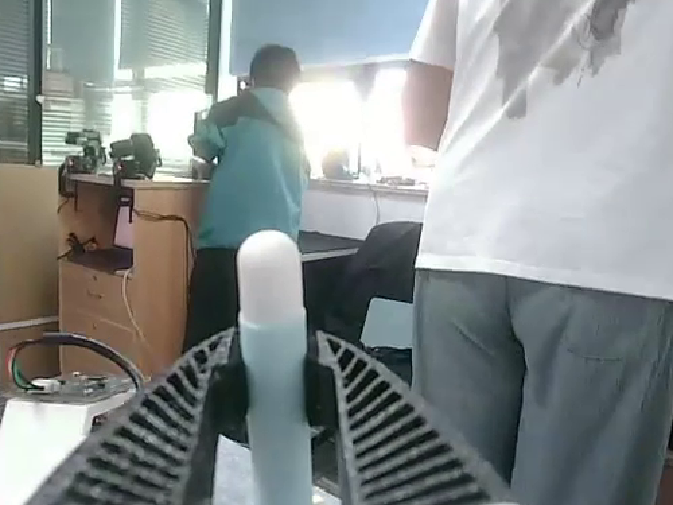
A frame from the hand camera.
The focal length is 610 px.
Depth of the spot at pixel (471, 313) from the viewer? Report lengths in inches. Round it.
Approximately 28 in.
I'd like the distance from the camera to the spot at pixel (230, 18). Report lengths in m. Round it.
Approximately 2.68 m.
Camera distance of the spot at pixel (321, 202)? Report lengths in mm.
Approximately 2295 mm.
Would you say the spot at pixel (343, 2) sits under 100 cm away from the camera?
No.
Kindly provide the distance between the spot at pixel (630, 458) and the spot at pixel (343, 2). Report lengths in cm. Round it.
Approximately 211 cm.
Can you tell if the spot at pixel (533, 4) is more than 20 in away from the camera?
Yes.
